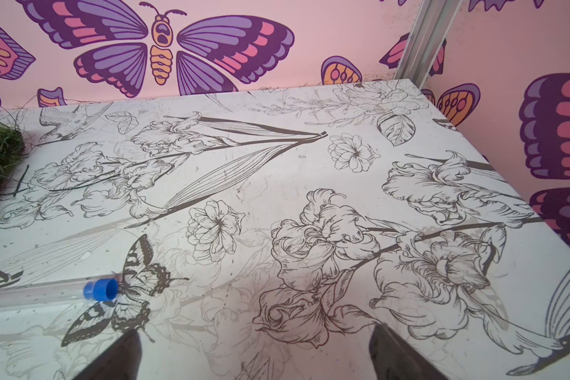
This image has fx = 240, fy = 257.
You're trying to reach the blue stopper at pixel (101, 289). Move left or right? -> left
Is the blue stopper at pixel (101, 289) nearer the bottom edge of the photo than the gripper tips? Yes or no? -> no
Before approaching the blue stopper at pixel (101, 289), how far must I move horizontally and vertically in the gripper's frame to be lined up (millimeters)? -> left 119 millimeters / down 45 millimeters
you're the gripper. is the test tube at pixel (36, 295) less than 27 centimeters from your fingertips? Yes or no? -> yes
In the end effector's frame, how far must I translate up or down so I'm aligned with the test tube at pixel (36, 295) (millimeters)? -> down 57 millimeters
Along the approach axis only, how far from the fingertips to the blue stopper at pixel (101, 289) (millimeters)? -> 71 millimeters
